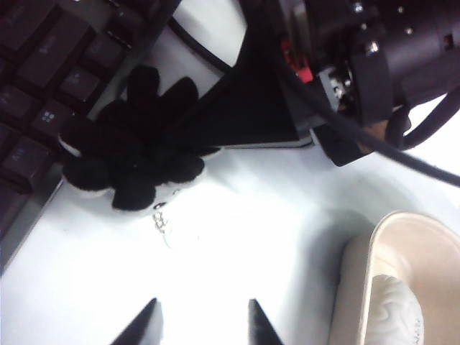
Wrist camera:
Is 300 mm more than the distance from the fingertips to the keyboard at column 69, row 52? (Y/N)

Y

